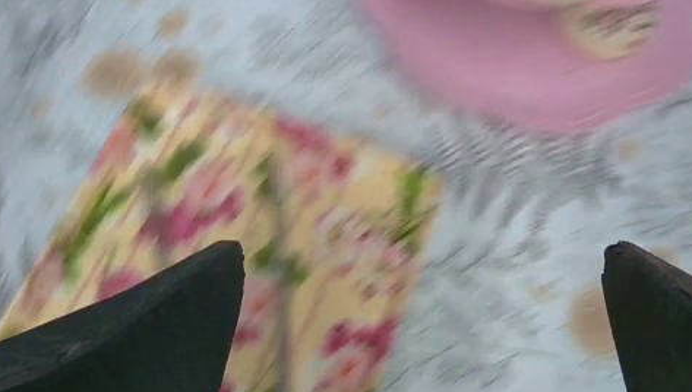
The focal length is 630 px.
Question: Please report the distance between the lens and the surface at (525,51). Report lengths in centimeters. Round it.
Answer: 44 centimeters

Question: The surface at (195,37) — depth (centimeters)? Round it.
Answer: 46 centimeters

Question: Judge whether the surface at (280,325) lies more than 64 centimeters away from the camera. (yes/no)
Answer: No

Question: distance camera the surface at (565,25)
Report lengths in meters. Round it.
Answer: 0.43 meters

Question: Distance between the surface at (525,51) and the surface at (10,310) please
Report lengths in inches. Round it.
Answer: 14 inches

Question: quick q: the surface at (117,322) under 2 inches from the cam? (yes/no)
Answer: No

